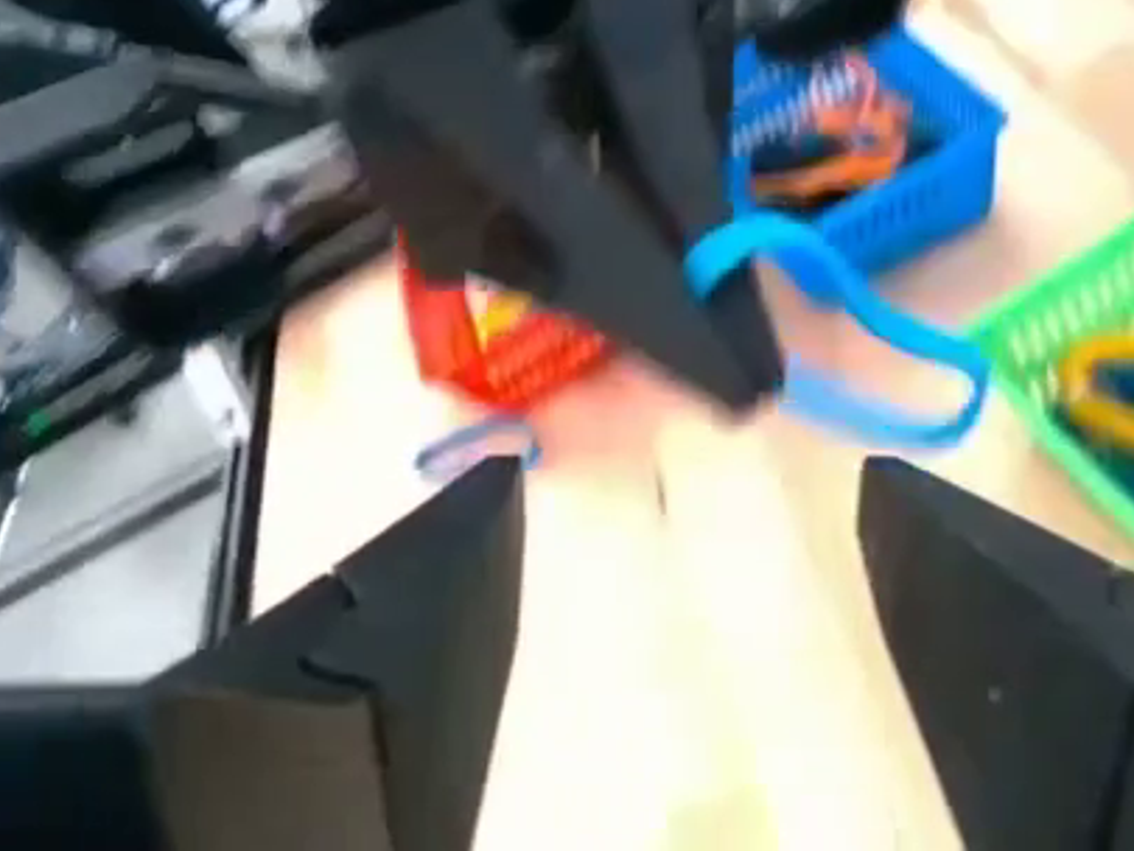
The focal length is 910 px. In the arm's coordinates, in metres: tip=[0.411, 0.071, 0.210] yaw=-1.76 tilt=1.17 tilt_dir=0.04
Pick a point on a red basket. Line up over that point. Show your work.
Red basket: pixel (513, 370)
Going straight down, the gripper lands: below the image
Gap right in the image ≈ -0.170 m
Gap up in the image ≈ 0.235 m
Image right, in the arm's axes = (cos(yaw), sin(yaw)) = (cos(-1.76), sin(-1.76)) = (-0.188, -0.982)
Image up, in the arm's axes = (-sin(yaw), cos(yaw)) = (0.982, -0.188)
Move = gap right × image right + gap up × image up = -0.170 × (-0.188, -0.982) + 0.235 × (0.982, -0.188) = (0.263, 0.123) m
Target = tip + move = (0.411, 0.071) + (0.263, 0.123) = (0.674, 0.194) m
Length of the move = √(0.263² + 0.123²) = 0.290 m
Lined up already (within 0.02 m)? 0.290 ≥ 0.02, so no
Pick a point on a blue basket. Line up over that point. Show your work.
Blue basket: pixel (922, 205)
Going straight down, the gripper lands: below the image
Gap right in the image ≈ 0.034 m
Gap up in the image ≈ 0.244 m
Image right, in the arm's axes = (cos(yaw), sin(yaw)) = (cos(-1.76), sin(-1.76)) = (-0.188, -0.982)
Image up, in the arm's axes = (-sin(yaw), cos(yaw)) = (0.982, -0.188)
Move = gap right × image right + gap up × image up = 0.034 × (-0.188, -0.982) + 0.244 × (0.982, -0.188) = (0.233, -0.079) m
Target = tip + move = (0.411, 0.071) + (0.233, -0.079) = (0.644, -0.008) m
Length of the move = √(0.233² + (-0.079)²) = 0.246 m
Lined up already (within 0.02 m)? 0.246 ≥ 0.02, so no
